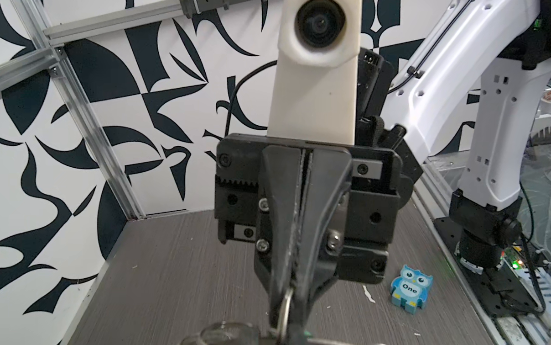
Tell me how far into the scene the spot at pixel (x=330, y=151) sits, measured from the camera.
0.151 metres.
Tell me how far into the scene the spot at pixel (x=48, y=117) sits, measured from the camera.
0.631 metres.
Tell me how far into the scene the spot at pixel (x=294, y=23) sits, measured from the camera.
0.135 metres.
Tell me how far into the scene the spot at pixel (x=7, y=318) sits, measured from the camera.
0.494 metres.
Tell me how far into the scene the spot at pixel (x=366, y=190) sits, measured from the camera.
0.173 metres.
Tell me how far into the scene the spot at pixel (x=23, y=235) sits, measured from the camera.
0.544 metres.
